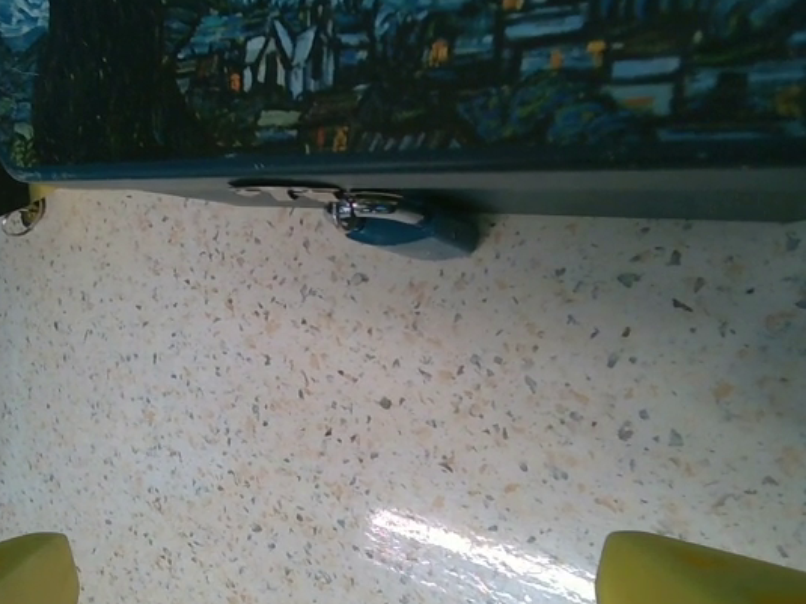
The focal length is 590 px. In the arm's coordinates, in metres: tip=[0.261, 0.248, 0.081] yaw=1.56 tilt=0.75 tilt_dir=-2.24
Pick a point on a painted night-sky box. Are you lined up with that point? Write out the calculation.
Painted night-sky box: at (121, 67)
Going straight down, the gripper lands at: (499, 470)
Gap right in the picture ≈ -0.045 m
Gap up in the picture ≈ 0.088 m
Picture right, in the arm's axes = (cos(yaw), sin(yaw)) = (cos(1.56), sin(1.56)) = (0.011, 1.000)
Picture up, in the arm's axes = (-sin(yaw), cos(yaw)) = (-1.000, 0.011)
Move = gap right · picture right + gap up · picture up = -0.045 · (0.011, 1.000) + 0.088 · (-1.000, 0.011) = (-0.088, -0.044) m
Goal = tip + move = (0.261, 0.248) + (-0.088, -0.044) = (0.173, 0.204) m
Distance to move = √((-0.088)² + (-0.044)²) = 0.098 m
Lined up (within 0.02 m)? 0.098 ≥ 0.02, so no
